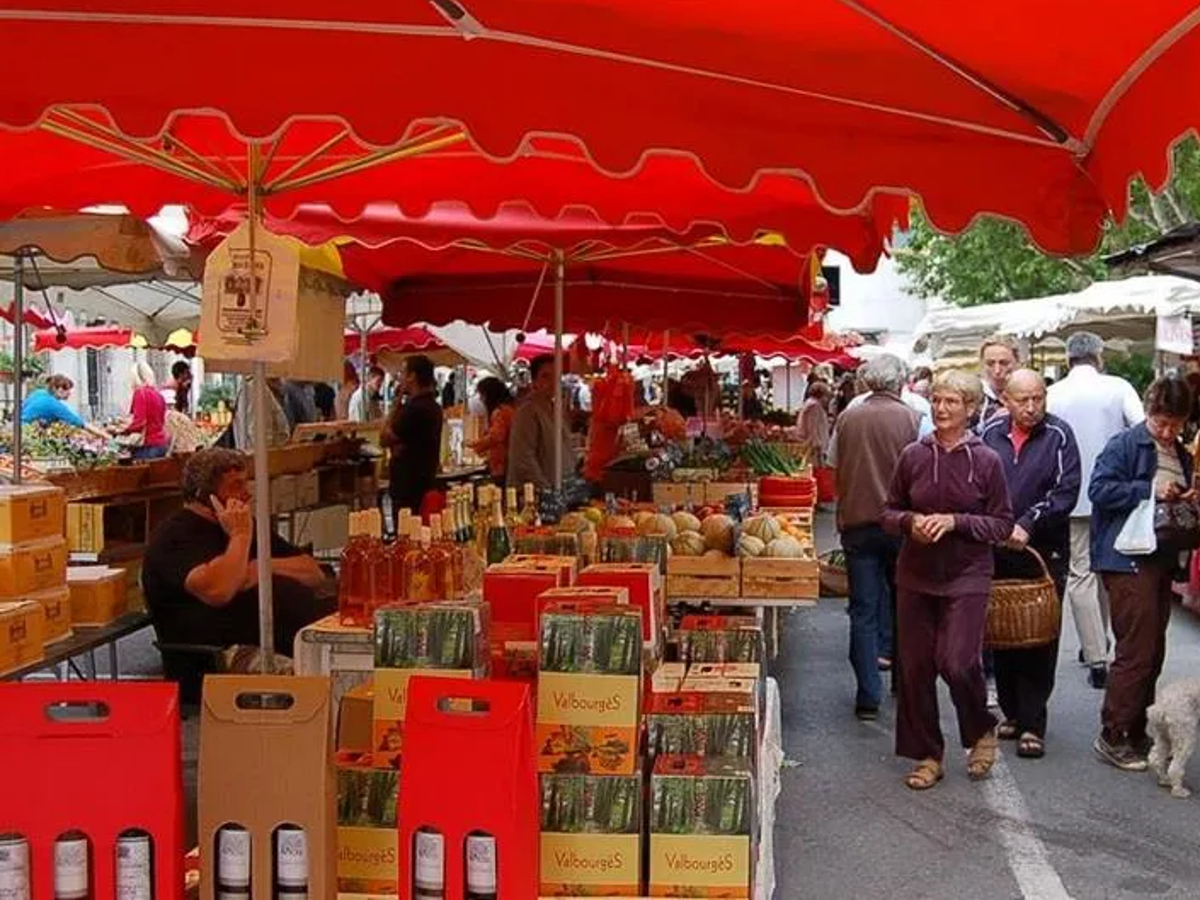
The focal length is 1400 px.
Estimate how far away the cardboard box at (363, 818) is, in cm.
298.2
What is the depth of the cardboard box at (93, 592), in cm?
555.1
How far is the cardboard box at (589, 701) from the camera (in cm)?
313.9
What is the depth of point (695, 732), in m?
3.363
